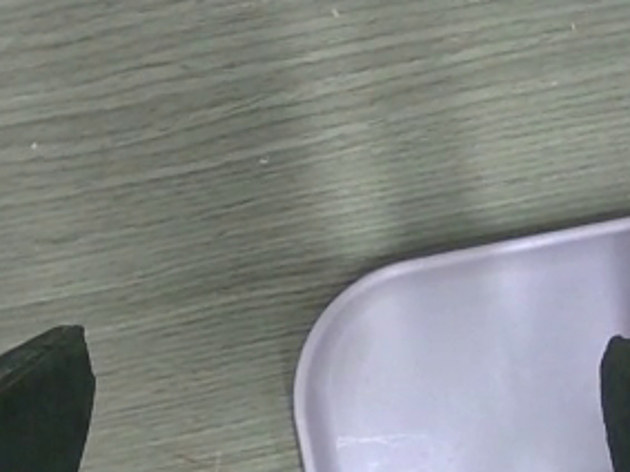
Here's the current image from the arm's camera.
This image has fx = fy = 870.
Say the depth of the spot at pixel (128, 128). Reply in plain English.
The range from the camera to the spot at pixel (128, 128) is 22.7 cm.
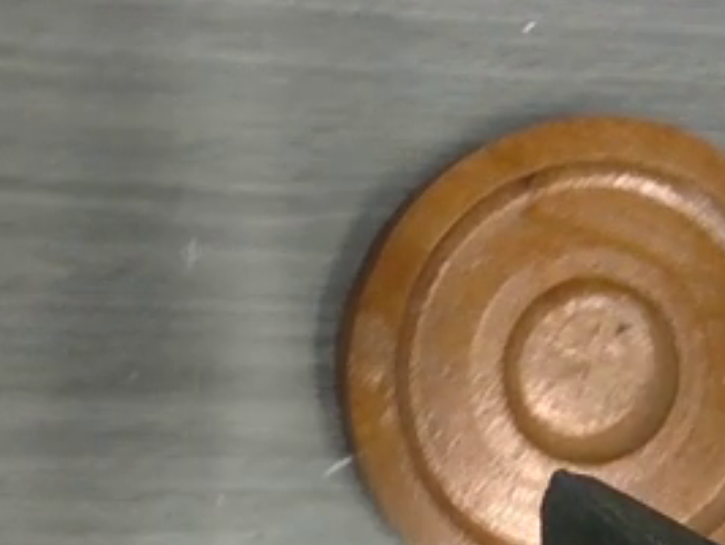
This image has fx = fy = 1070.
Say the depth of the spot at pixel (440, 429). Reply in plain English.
The range from the camera to the spot at pixel (440, 429) is 22.6 cm.
